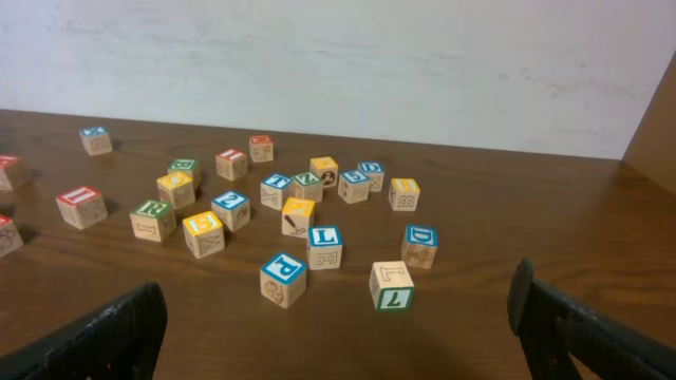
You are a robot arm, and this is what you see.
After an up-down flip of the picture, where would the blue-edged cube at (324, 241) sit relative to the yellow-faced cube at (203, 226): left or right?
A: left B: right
B: right

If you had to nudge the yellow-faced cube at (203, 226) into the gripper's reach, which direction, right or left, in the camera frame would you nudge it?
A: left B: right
B: right

